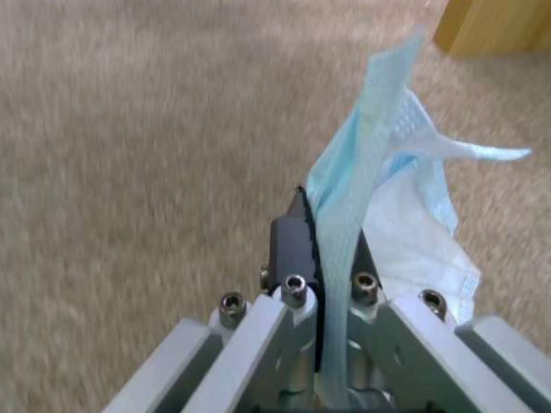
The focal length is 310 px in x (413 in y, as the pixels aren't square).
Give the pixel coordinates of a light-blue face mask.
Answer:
(394, 192)

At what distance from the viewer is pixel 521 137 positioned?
20.2cm

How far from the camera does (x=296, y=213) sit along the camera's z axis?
125mm

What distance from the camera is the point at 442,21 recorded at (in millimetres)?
266

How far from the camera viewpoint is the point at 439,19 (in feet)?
0.889

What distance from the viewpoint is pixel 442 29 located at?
0.853ft

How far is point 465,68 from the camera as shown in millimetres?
240

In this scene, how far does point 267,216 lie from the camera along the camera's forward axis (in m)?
0.138

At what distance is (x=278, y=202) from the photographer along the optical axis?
0.138 m
